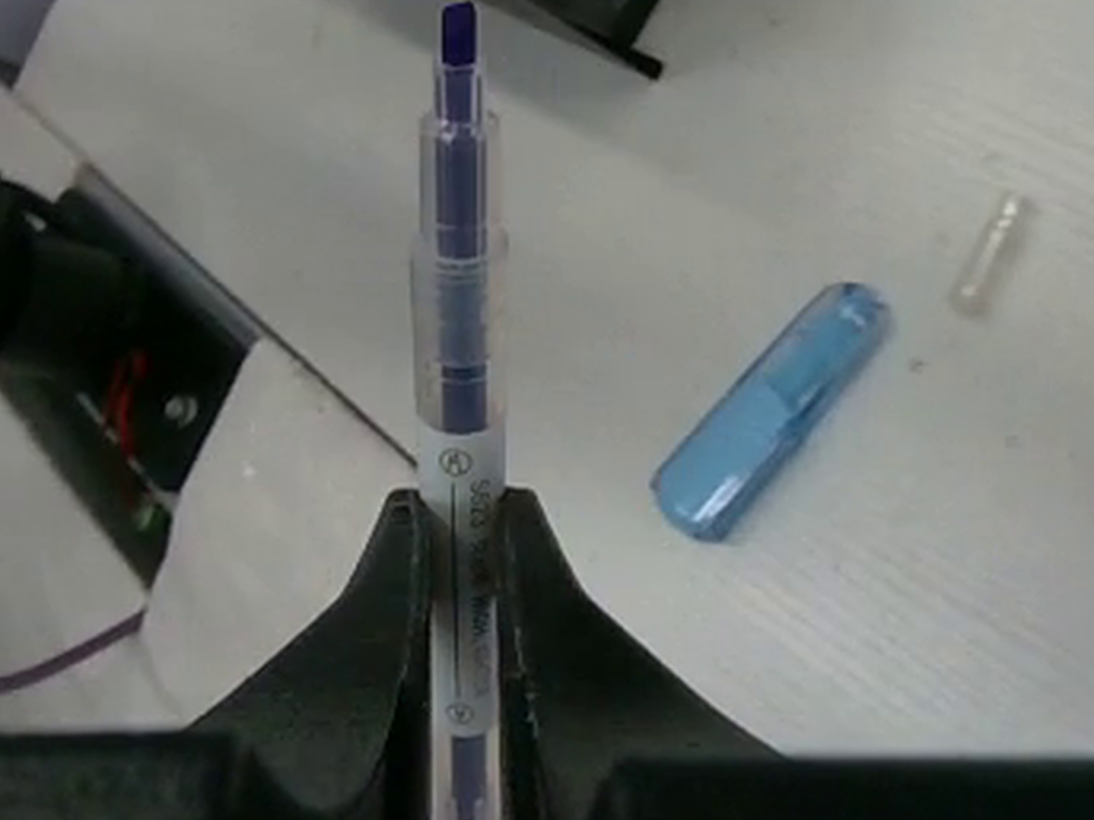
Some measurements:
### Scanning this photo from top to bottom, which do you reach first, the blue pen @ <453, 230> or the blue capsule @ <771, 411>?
the blue pen

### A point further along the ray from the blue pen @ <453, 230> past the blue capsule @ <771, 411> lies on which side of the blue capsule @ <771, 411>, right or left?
right

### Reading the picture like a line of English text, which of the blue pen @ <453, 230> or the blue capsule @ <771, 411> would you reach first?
the blue pen

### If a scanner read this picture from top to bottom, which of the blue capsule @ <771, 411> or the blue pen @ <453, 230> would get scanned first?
the blue pen

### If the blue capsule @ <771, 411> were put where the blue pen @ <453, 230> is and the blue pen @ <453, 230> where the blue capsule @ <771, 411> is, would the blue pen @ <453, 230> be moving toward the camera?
no

